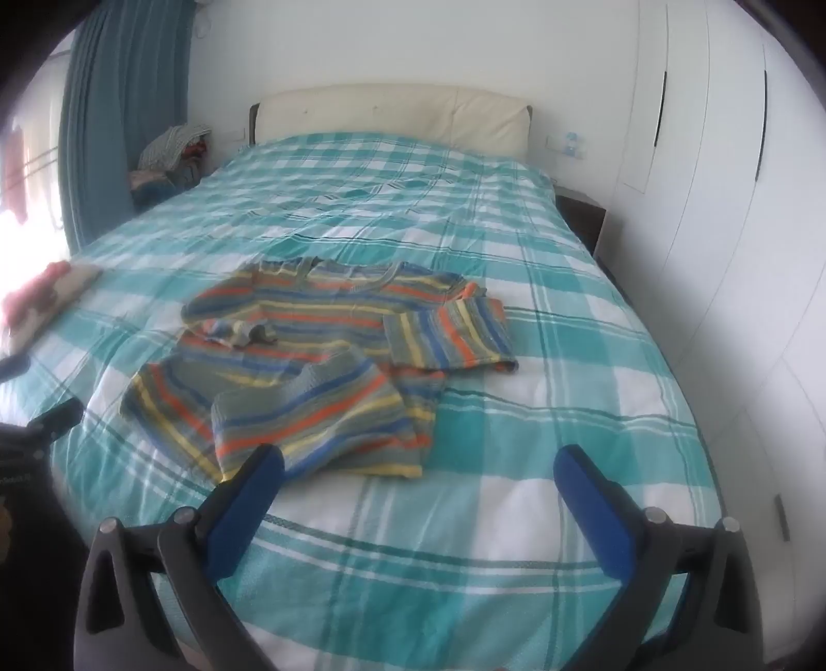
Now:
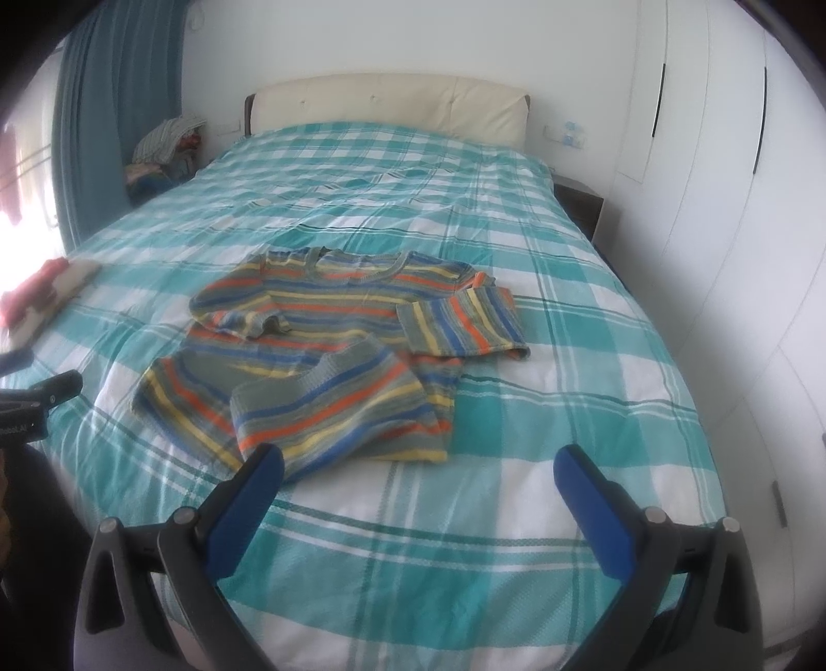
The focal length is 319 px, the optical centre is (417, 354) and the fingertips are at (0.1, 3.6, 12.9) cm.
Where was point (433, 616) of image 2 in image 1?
[401, 635]
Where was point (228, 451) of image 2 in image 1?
[206, 458]
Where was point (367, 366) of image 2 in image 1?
[348, 377]
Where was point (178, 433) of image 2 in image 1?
[161, 437]
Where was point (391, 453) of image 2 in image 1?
[365, 467]
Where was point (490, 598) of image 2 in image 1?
[461, 620]
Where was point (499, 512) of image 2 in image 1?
[476, 531]
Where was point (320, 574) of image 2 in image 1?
[288, 584]
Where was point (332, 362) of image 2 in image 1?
[313, 372]
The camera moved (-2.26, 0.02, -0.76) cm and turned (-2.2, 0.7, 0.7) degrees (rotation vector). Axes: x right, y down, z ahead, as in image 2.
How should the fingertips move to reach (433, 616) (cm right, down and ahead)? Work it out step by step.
Same point in image 1: (401, 635)
Lens distortion: too large to triangulate
Estimated depth: about 17.3 cm
Right of the camera: about 1.2 cm
Down from the camera: about 19.1 cm
From the fingertips = (right, down, depth) - fingertips = (1.2, 19.1, 17.3) - (0.1, 3.6, 12.9) = (1.1, 15.5, 4.4) cm
Would the fingertips close on that exact spot? no
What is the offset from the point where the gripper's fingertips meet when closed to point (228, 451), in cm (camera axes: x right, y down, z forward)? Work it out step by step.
Same point in image 1: (206, 458)
Lens distortion: too large to triangulate
Estimated depth: about 23.6 cm
Right of the camera: about -16.7 cm
Down from the camera: about 8.6 cm
From the fingertips = (right, down, depth) - fingertips = (-16.7, 8.6, 23.6) - (0.1, 3.6, 12.9) = (-16.8, 5.0, 10.7) cm
Would the fingertips close on that exact spot? no
